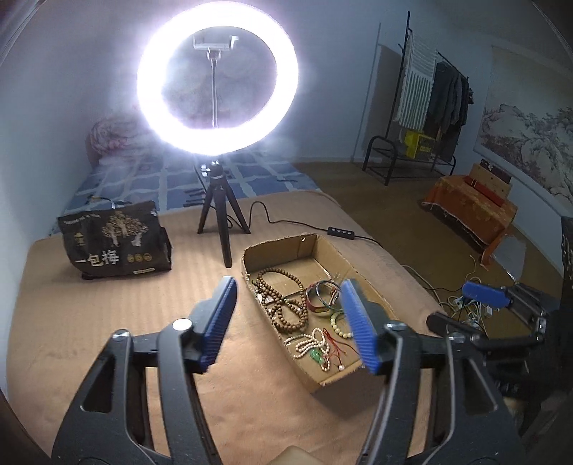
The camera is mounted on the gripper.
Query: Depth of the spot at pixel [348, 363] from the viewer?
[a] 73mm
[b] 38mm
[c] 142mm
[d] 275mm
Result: [d]
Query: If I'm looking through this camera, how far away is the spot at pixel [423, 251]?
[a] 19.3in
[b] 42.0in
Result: [b]
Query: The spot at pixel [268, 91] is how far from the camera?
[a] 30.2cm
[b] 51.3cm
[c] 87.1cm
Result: [a]
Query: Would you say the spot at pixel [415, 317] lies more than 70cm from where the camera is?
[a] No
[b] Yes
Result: [a]
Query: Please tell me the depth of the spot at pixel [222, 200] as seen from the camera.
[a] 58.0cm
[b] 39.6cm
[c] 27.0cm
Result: [b]
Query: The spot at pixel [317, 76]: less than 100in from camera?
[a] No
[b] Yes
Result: [b]
